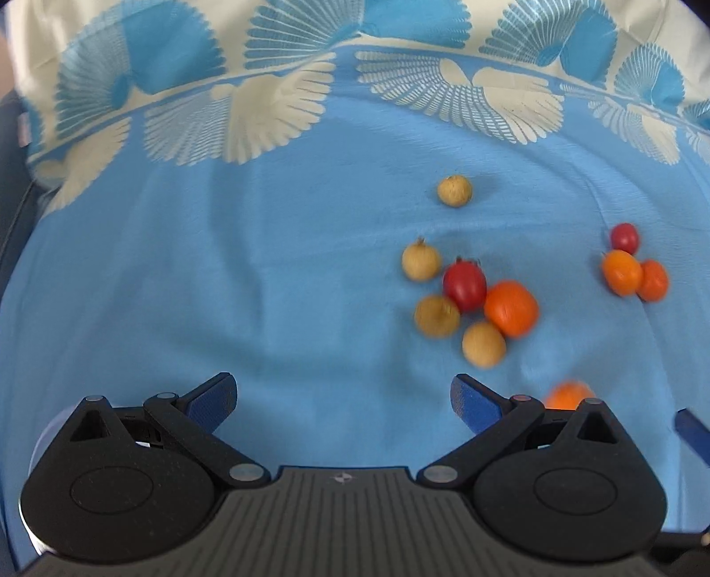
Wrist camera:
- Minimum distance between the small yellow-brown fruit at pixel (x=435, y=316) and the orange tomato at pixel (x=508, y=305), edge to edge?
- 1.7 cm
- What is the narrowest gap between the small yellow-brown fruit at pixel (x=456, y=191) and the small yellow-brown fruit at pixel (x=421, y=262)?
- 4.4 cm
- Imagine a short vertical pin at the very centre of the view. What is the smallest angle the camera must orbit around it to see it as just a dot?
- 25 deg
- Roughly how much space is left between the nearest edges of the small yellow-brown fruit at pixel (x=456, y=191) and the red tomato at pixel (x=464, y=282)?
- 5.3 cm
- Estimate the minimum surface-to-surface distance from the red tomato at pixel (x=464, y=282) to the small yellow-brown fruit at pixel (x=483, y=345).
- 1.1 cm
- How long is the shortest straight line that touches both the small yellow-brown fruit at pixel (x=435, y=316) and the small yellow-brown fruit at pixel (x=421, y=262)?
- 1.8 cm
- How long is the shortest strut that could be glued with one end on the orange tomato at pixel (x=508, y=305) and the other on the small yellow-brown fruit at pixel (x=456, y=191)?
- 7.5 cm
